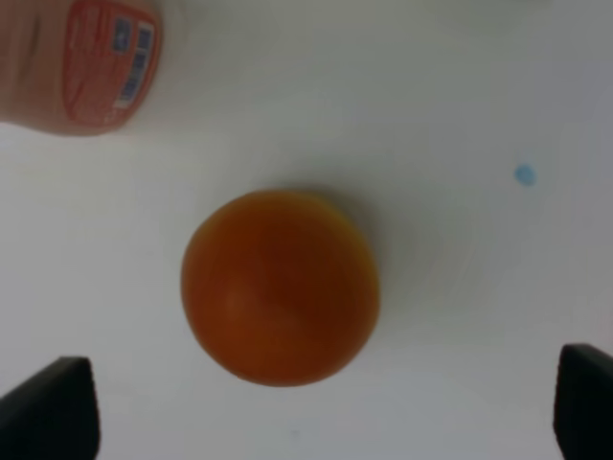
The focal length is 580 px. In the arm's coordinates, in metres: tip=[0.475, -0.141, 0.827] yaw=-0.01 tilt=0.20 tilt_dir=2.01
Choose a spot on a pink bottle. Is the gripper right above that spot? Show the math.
Pink bottle: pixel (81, 62)
Going straight down, the gripper lands at: (336, 287)
Gap right in the picture ≈ -0.071 m
Gap up in the picture ≈ 0.068 m
Picture right, in the arm's axes = (cos(yaw), sin(yaw)) = (cos(-0.01), sin(-0.01)) = (1.000, -0.010)
Picture up, in the arm's axes = (-sin(yaw), cos(yaw)) = (0.010, 1.000)
Move = gap right · picture right + gap up · picture up = -0.071 · (1.000, -0.010) + 0.068 · (0.010, 1.000) = (-0.070, 0.069) m
New position = tip + move = (0.475, -0.141) + (-0.070, 0.069) = (0.405, -0.072) m
Length of the move = √((-0.070)² + 0.069²) = 0.098 m
Lined up (within 0.02 m)? 0.098 ≥ 0.02, so no
